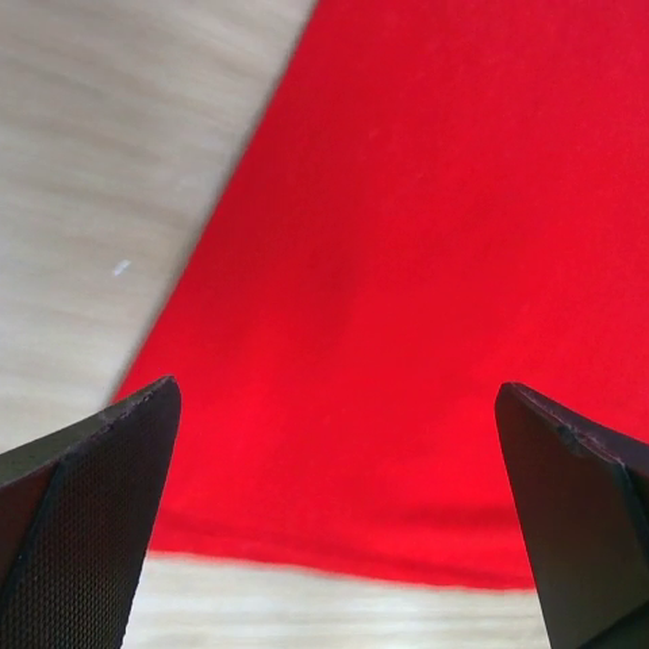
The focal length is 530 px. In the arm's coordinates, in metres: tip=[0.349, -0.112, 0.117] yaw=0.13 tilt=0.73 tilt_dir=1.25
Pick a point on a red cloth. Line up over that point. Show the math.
Red cloth: at (483, 195)
Where the gripper would land: (262, 318)
Offset right in the image ≈ 0.113 m
Offset up in the image ≈ 0.056 m
Image right, in the arm's axes = (cos(yaw), sin(yaw)) = (cos(0.13), sin(0.13)) = (0.992, 0.130)
Image up, in the arm's axes = (-sin(yaw), cos(yaw)) = (-0.130, 0.992)
Move = offset right * image right + offset up * image up = 0.113 * (0.992, 0.130) + 0.056 * (-0.130, 0.992) = (0.105, 0.070) m
New position = tip + move = (0.349, -0.112) + (0.105, 0.070) = (0.454, -0.042) m
Length of the move = sqrt(0.105^2 + 0.070^2) = 0.126 m
Lined up already (within 0.02 m)? 0.126 >= 0.02, so no
